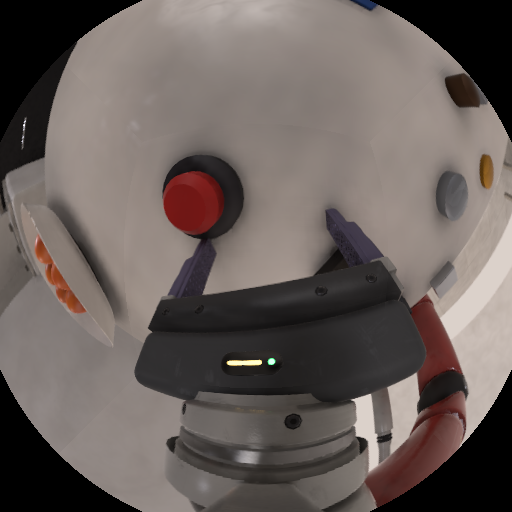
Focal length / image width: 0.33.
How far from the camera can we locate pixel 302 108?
93mm

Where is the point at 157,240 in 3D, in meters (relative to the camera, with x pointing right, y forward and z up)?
(-0.120, 0.180, 0.019)

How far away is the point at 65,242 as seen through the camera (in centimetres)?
15.3

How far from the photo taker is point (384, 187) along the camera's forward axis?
0.373ft

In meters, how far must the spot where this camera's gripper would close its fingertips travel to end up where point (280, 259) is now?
0.035

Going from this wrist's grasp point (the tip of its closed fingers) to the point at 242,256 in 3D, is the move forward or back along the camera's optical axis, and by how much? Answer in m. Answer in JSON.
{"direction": "forward", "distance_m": 0.025}

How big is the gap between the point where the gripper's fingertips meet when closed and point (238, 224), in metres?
0.028

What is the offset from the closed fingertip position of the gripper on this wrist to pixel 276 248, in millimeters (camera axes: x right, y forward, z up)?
(10, 14, -14)

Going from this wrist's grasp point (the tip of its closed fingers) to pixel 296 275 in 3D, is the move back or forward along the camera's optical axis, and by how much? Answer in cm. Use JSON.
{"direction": "forward", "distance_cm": 2.8}

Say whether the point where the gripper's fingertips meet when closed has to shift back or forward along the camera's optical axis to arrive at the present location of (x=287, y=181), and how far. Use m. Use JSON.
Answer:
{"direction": "back", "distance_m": 0.022}

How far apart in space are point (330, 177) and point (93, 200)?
12.17 inches

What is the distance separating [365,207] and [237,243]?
13.0 centimetres

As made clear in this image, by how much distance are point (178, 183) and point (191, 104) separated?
0.263ft

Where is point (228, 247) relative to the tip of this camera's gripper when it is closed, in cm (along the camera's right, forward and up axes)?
(-3.8, 2.1, -1.3)

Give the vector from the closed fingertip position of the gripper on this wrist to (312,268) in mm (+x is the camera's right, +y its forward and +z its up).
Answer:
(50, 21, -35)

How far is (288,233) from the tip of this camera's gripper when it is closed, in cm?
2.1

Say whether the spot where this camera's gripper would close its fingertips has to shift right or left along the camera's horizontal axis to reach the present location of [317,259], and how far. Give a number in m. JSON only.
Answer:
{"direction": "right", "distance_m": 0.053}

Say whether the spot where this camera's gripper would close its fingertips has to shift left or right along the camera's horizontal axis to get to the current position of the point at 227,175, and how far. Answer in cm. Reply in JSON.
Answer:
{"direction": "left", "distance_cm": 3.2}

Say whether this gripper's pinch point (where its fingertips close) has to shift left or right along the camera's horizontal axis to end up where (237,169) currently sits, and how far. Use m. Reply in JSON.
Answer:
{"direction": "left", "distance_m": 0.026}

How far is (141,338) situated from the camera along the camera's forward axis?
39.4 centimetres
